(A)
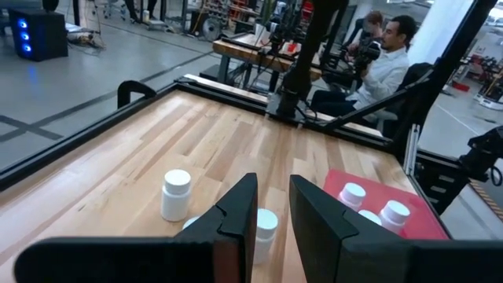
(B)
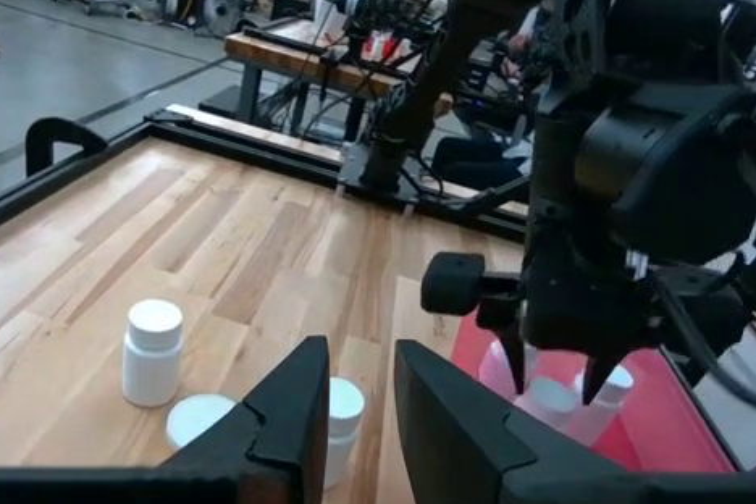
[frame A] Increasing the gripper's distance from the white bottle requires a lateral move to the right.
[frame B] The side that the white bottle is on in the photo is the left.
